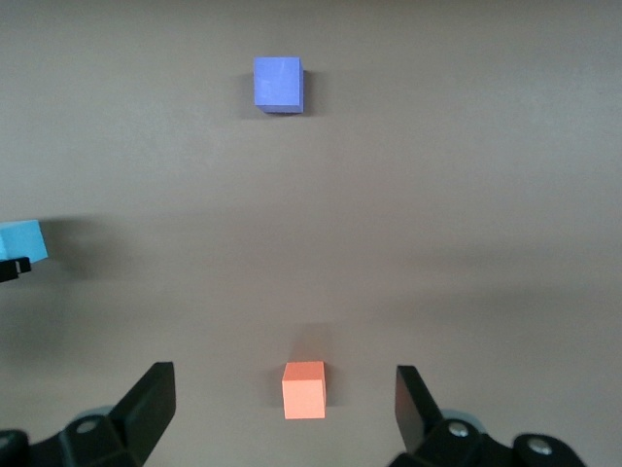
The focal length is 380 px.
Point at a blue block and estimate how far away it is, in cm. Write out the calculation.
Location: (279, 75)
Edge pixels: (278, 57), (278, 112)
Apparent span = 112 - 57 = 55 px
Actual span ≈ 6.8 cm
Distance from the camera = focal length × actual span / apparent span = 380 × 6.8 / 55 = 47.0 cm
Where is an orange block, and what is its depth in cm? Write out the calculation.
Location: (303, 381)
Edge pixels: (283, 391), (325, 389)
Apparent span = √((325 - 283)² + (391 - 389)²) = 42 px
Actual span ≈ 6.3 cm
Distance from the camera = focal length × actual span / apparent span = 380 × 6.3 / 42 = 57.0 cm
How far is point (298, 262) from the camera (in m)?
0.585
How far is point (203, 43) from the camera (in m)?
0.537
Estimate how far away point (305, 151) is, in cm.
55.6
